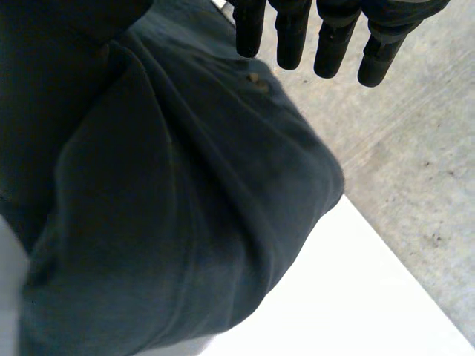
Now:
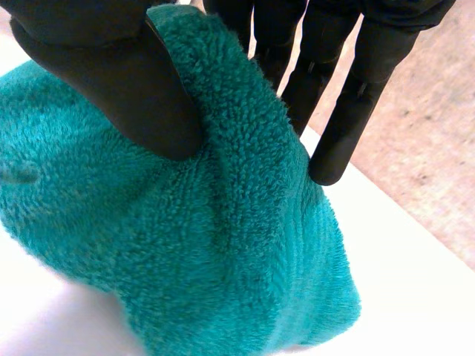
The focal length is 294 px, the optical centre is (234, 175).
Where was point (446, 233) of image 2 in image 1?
[457, 309]
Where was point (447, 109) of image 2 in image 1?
[473, 167]
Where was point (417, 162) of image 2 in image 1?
[433, 220]
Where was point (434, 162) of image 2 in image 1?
[452, 224]
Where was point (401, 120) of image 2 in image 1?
[420, 171]
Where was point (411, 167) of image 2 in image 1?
[425, 224]
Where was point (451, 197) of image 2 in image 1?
[468, 267]
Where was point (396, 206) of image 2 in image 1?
[403, 266]
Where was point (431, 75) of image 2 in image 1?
[459, 128]
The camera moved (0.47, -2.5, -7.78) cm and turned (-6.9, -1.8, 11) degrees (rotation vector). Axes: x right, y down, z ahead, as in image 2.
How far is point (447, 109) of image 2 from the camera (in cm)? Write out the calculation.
Same point in image 1: (473, 167)
Lens distortion: small
With the camera's turn undone = (473, 167) rotated by (6.9, 1.8, -11) degrees = (484, 82)
Parallax in x = 484 − 447 = 37 px
Pixels from centre = 484 − 234 = 250 px
Depth = (focal length × move right − pixels from centre × move ahead) ÷ parallax = (294 × 0.47 − 250 × (-7.78)) ÷ 37 = (138.18 − (-1945)) ÷ 37 = 2083.18 ÷ 37 = 56.3 cm
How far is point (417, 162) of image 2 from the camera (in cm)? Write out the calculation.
Same point in image 1: (433, 220)
Lens distortion: small
With the camera's turn undone = (433, 220) rotated by (6.9, 1.8, -11) degrees = (448, 145)
Parallax in x = 448 − 417 = 31 px
Pixels from centre = 448 − 234 = 214 px
Depth = (focal length × move right − pixels from centre × move ahead) ÷ parallax = (294 × 0.47 − 214 × (-7.78)) ÷ 31 = (138.18 − (-1664.92)) ÷ 31 = 1803.1 ÷ 31 = 58.2 cm
